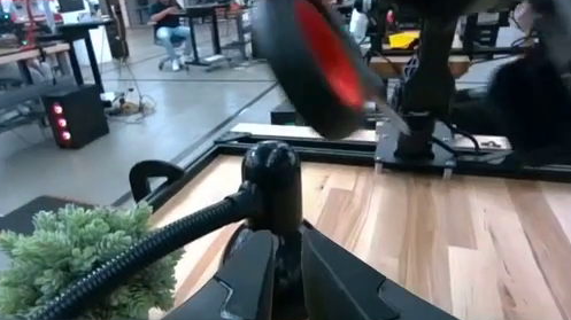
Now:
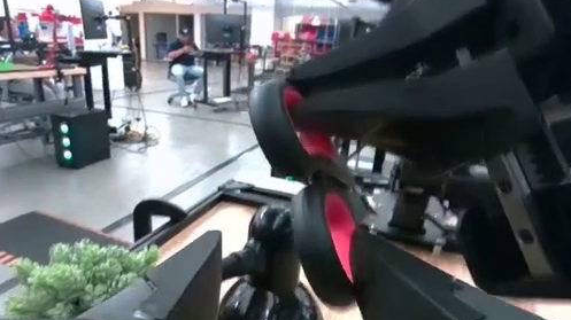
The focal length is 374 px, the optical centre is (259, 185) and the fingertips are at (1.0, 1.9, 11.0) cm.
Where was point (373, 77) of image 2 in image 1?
out of view
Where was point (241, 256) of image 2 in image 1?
[236, 199]
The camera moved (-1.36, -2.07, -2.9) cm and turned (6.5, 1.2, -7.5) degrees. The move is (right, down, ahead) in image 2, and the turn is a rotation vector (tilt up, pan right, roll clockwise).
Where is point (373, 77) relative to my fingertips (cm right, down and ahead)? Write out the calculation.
In image 1: out of view, so can't triangulate
Estimated depth ≈ 13.0 cm
Right of the camera = (x − centre x) × depth / focal length = (373 − 259) × 13.0 / 374 = 4.0 cm
Down from the camera = (y − centre y) × depth / focal length = (77 − 185) × 13.0 / 374 = -3.8 cm
From the fingertips = (right, down, depth) − fingertips = (4.0, -3.8, 13.0) − (1.0, 1.9, 11.0) = (3.0, -5.7, 2.0) cm
Between the fingers? no
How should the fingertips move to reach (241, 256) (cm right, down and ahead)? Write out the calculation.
In image 1: (236, 199)
Lens distortion: small
Without the rotation = (236, 199) rotated by (-6.5, -1.2, 7.5) degrees = (223, 238)
Disparity in x = 223 − 241 = -18 px
Pixels from centre = 223 − 259 = -36 px
Depth = (focal length × move right − pixels from centre × move ahead) / disparity = (374 × (-1.36) − (-36) × (-2.9)) / (-18) = (-508.64 − 104.4) / (-18) = -613.04 / (-18) = 34.1 cm
Right of the camera = (x − centre x) × depth / focal length = (241 − 259) × 34.1 / 374 = -1.6 cm
Down from the camera = (y − centre y) × depth / focal length = (256 − 185) × 34.1 / 374 = 6.5 cm
From the fingertips = (right, down, depth) − fingertips = (-1.6, 6.5, 34.1) − (1.0, 1.9, 11.0) = (-2.6, 4.6, 23.1) cm
Between the fingers? no
